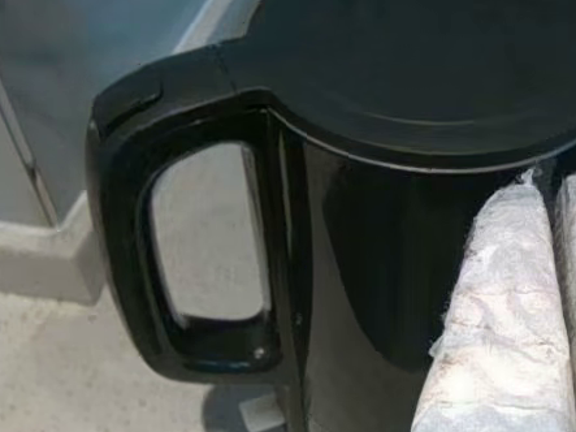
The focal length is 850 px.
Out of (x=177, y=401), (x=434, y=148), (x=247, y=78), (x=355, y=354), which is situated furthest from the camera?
(x=177, y=401)

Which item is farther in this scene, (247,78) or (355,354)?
(355,354)

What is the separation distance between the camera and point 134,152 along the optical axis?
0.865ft

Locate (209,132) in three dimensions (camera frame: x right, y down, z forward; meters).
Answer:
(-0.022, -0.025, 0.269)

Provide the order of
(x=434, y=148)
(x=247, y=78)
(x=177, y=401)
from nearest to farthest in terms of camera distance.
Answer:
(x=434, y=148), (x=247, y=78), (x=177, y=401)

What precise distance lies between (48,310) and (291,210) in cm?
27.1

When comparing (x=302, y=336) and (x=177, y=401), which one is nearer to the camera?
(x=302, y=336)

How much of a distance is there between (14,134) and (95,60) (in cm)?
8.0

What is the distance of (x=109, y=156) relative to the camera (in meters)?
0.264

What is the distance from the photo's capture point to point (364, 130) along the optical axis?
0.246 m

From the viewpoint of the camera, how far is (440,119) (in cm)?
24.8

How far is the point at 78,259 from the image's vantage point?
493 mm

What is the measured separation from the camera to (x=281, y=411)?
0.422 metres

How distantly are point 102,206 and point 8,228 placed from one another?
24.8 centimetres

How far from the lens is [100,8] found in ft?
1.686

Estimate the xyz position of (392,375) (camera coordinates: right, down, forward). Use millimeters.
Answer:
(40, 60, 314)

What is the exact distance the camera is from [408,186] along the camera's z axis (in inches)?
9.65

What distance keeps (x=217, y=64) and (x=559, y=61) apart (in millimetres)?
108

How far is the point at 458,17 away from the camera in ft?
0.935

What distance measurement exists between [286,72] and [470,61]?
0.189 ft

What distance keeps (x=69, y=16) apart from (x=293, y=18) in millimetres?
229

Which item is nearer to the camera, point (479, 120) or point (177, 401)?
point (479, 120)

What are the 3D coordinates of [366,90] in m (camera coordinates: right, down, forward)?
(0.025, -0.038, 0.259)
